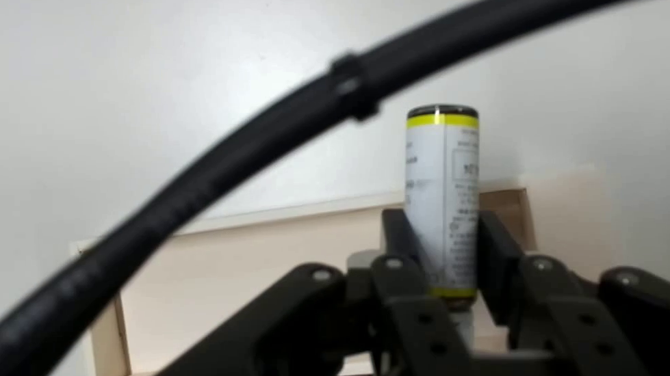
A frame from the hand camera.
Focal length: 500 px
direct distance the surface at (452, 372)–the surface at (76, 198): 29.4 cm
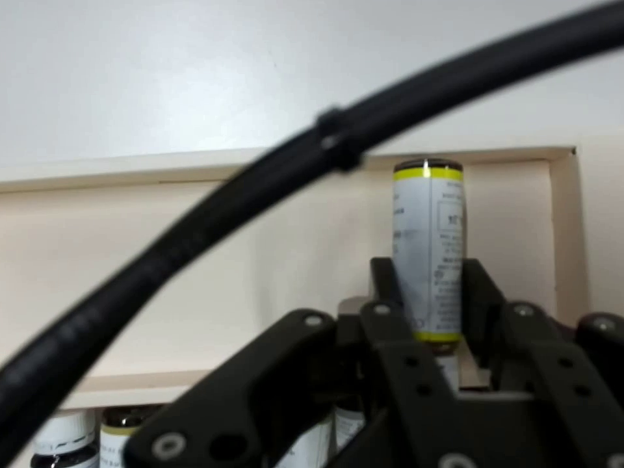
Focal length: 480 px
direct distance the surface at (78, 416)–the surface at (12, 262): 7.0 cm
